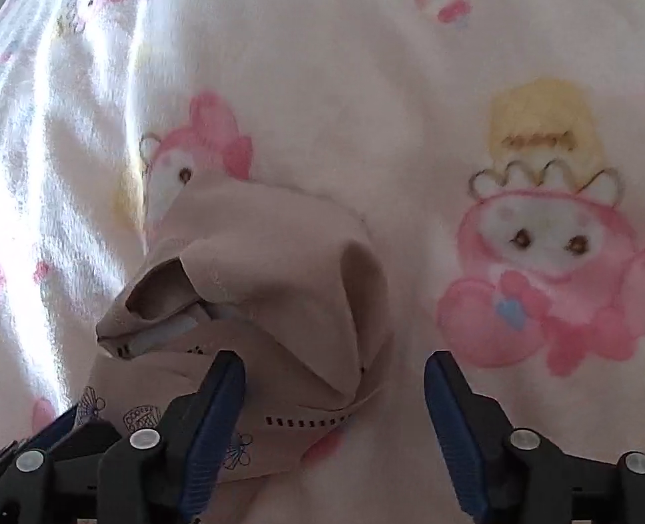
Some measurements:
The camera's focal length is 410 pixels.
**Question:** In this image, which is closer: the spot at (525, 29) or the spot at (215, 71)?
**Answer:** The spot at (525, 29).

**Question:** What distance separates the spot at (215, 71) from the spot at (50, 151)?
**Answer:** ~12.0cm.

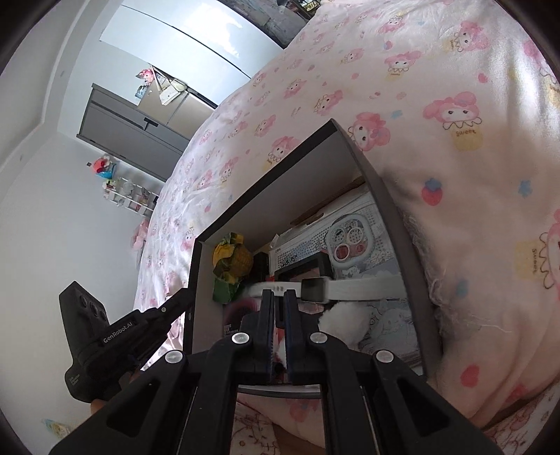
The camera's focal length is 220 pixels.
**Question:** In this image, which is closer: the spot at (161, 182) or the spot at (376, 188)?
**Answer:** The spot at (376, 188).

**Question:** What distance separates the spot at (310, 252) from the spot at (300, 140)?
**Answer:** ~26.8cm.

